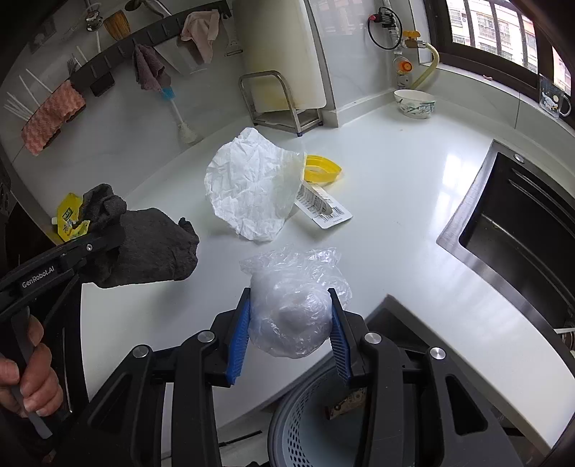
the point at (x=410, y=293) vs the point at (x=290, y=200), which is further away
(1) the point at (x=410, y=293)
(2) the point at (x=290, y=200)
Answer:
(2) the point at (x=290, y=200)
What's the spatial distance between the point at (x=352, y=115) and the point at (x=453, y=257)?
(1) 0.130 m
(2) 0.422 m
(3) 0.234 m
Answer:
(2) 0.422 m
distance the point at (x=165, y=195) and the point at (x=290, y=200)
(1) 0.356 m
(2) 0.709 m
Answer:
(1) 0.356 m
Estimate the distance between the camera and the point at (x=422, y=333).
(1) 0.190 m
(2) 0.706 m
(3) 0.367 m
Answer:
(1) 0.190 m
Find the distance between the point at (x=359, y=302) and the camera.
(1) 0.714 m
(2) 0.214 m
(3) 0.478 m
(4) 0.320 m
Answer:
(2) 0.214 m
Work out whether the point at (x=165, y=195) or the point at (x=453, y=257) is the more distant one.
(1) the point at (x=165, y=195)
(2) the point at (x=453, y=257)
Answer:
(1) the point at (x=165, y=195)
